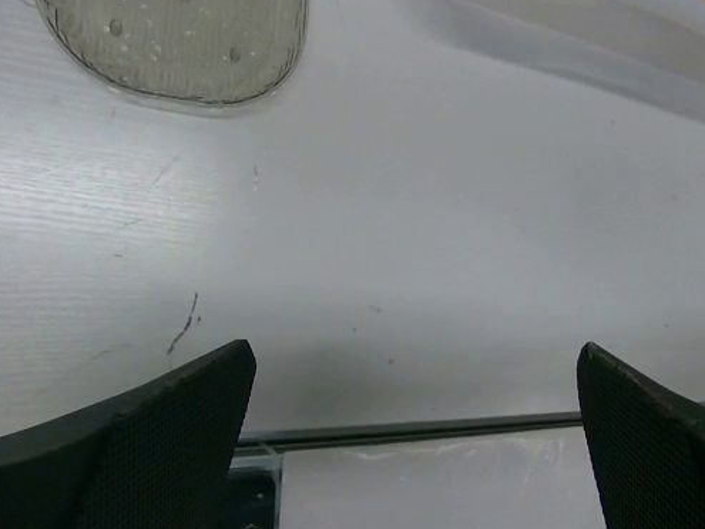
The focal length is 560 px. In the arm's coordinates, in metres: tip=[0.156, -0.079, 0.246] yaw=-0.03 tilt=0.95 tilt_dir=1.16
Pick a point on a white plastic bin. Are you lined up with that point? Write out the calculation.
White plastic bin: pixel (581, 10)
Going straight down, the gripper lands at: (259, 303)
Error right in the picture ≈ 0.209 m
Error up in the picture ≈ 0.206 m
Picture right, in the arm's axes = (cos(yaw), sin(yaw)) = (cos(-0.03), sin(-0.03)) = (1.000, -0.030)
Picture up, in the arm's axes = (-sin(yaw), cos(yaw)) = (0.030, 1.000)
Move = error right × picture right + error up × picture up = 0.209 × (1.000, -0.030) + 0.206 × (0.030, 1.000) = (0.215, 0.200) m
Goal = tip + move = (0.156, -0.079) + (0.215, 0.200) = (0.371, 0.121) m
Distance to move = √(0.215² + 0.200²) = 0.294 m
Lined up (within 0.02 m)? 0.294 ≥ 0.02, so no
